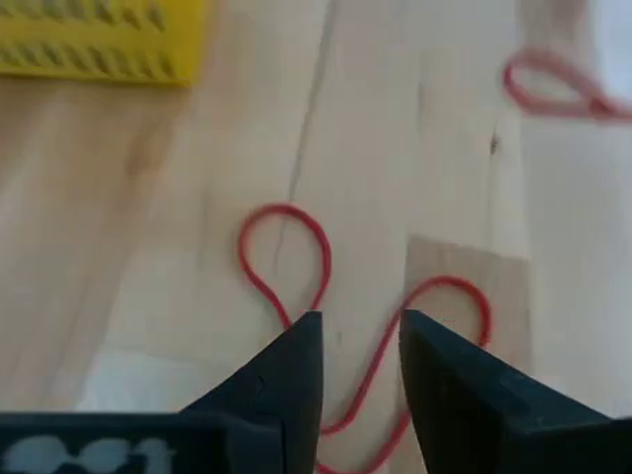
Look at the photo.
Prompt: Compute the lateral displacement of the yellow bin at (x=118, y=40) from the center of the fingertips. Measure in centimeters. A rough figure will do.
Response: 7cm to the left

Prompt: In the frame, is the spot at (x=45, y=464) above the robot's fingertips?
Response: no

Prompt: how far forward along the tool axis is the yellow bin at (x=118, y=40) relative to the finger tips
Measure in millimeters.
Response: 55mm

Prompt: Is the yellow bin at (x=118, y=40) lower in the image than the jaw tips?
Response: no

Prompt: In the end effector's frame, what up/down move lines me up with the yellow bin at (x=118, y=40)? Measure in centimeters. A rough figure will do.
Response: 7cm up

